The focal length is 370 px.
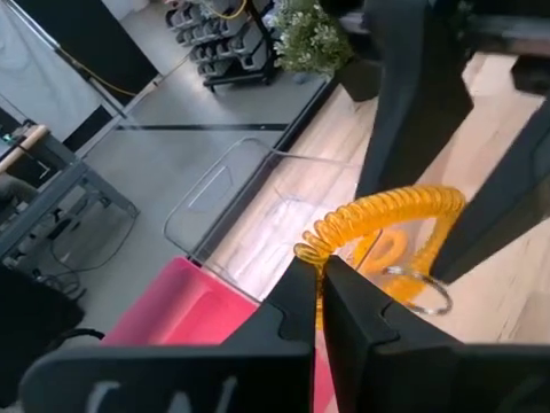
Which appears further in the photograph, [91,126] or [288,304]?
[91,126]

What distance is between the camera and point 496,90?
0.474 meters

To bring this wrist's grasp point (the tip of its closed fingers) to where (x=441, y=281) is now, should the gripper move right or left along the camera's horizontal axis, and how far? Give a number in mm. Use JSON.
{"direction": "right", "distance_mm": 36}

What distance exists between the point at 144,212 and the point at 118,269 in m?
0.500

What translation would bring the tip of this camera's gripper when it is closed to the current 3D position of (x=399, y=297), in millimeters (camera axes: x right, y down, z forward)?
(30, 11, 16)

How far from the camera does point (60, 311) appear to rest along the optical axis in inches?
82.80

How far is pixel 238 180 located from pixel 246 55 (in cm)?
330.5

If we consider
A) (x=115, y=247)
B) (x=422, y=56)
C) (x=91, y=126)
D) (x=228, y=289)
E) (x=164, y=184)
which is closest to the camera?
(x=422, y=56)

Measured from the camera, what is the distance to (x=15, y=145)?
217.1cm

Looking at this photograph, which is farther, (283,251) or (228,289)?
(283,251)

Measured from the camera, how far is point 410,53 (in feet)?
0.398

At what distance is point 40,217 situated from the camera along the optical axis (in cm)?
238.8

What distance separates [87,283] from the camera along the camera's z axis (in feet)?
7.906

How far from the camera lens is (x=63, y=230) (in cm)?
297.5

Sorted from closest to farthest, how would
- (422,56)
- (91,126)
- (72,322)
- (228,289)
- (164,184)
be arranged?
(422,56) < (228,289) < (72,322) < (164,184) < (91,126)

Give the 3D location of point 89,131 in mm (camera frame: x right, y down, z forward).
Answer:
(-2049, -831, 4155)

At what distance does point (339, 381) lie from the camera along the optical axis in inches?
3.14

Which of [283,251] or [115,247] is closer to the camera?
[283,251]

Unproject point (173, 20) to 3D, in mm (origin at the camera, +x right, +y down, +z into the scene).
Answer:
(-1018, -1872, 3756)

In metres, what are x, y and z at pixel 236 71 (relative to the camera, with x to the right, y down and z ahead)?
(-0.404, -1.423, 3.944)

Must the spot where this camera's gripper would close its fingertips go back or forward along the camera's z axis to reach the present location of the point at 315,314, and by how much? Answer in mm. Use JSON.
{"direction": "back", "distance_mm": 38}

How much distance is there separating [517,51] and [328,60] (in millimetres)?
446

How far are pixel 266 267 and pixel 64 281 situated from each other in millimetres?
2472

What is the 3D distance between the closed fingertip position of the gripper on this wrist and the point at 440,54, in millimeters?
86

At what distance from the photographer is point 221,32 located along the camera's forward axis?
3.439 metres

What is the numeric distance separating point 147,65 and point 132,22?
524 mm

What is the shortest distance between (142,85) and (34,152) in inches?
97.80
